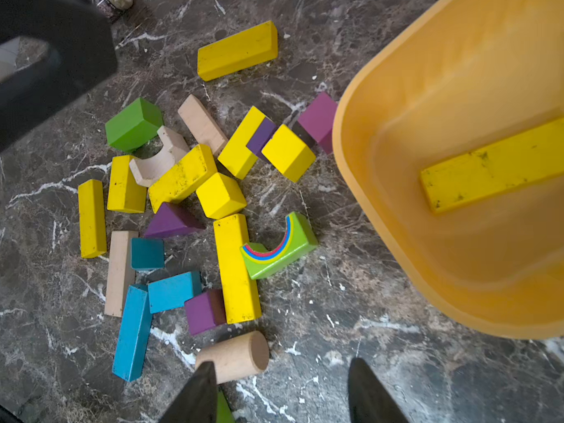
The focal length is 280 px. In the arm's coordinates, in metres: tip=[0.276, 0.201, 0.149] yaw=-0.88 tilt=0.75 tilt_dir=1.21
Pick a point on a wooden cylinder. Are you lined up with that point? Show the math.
Wooden cylinder: at (236, 356)
Going straight down, the gripper lands at: (355, 313)
Error right in the image ≈ -0.091 m
Error up in the image ≈ -0.033 m
Image right, in the arm's axes = (cos(yaw), sin(yaw)) = (cos(-0.88), sin(-0.88)) = (0.637, -0.771)
Image up, in the arm's axes = (-sin(yaw), cos(yaw)) = (0.771, 0.637)
Move = error right × image right + error up × image up = -0.091 × (0.637, -0.771) + (-0.033) × (0.771, 0.637) = (-0.083, 0.049) m
Target = tip + move = (0.276, 0.201) + (-0.083, 0.049) = (0.193, 0.250) m
Distance to move = √((-0.083)² + 0.049²) = 0.096 m
Lined up (within 0.02 m)? 0.096 ≥ 0.02, so no
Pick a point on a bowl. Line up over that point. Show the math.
Bowl: at (402, 176)
Going straight down, the gripper lands at: (355, 313)
Error right in the image ≈ 0.040 m
Error up in the image ≈ 0.099 m
Image right, in the arm's axes = (cos(yaw), sin(yaw)) = (cos(-0.88), sin(-0.88)) = (0.637, -0.771)
Image up, in the arm's axes = (-sin(yaw), cos(yaw)) = (0.771, 0.637)
Move = error right × image right + error up × image up = 0.040 × (0.637, -0.771) + 0.099 × (0.771, 0.637) = (0.102, 0.032) m
Target = tip + move = (0.276, 0.201) + (0.102, 0.032) = (0.378, 0.233) m
Distance to move = √(0.102² + 0.032²) = 0.107 m
Lined up before moving (within 0.02 m)? 0.107 ≥ 0.02, so no
